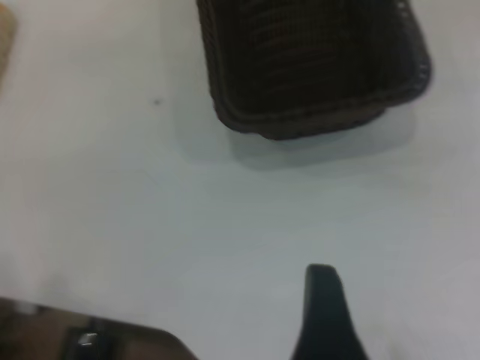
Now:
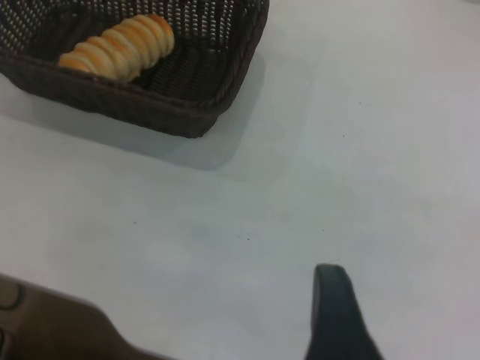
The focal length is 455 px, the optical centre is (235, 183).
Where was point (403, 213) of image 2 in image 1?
[466, 191]
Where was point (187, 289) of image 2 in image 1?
[249, 305]
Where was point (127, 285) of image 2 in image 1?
[191, 307]
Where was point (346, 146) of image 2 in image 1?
[394, 123]
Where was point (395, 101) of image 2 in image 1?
[445, 58]
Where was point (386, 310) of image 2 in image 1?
[456, 302]
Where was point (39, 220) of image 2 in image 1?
[98, 252]
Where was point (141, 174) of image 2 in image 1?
[185, 190]
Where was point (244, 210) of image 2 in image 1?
[294, 213]
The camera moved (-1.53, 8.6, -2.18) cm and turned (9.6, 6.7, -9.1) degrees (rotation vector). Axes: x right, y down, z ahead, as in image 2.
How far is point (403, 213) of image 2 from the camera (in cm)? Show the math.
Same point in image 1: (466, 191)
Lens distortion: small
With the camera's turn undone = (466, 191) rotated by (-9.6, -6.7, 9.1) degrees = (397, 297)
Disparity in y = 297 - 213 = 84 px
Pixels from centre = 297 - 183 = 114 px
Depth = (focal length * move down - pixels from centre * move ahead) / disparity = (455 * 8.6 - 114 * (-2.18)) / 84 = (3913 - (-248.52)) / 84 = 4161.52 / 84 = 49.5 cm
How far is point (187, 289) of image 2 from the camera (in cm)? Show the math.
Same point in image 1: (249, 305)
Lens distortion: small
With the camera's turn undone = (249, 305) rotated by (-9.6, -6.7, 9.1) degrees = (168, 389)
Disparity in y = 389 - 289 = 100 px
Pixels from centre = 389 - 183 = 206 px
Depth = (focal length * move down - pixels from centre * move ahead) / disparity = (455 * 8.6 - 206 * (-2.18)) / 100 = (3913 - (-449.08)) / 100 = 4362.08 / 100 = 43.6 cm
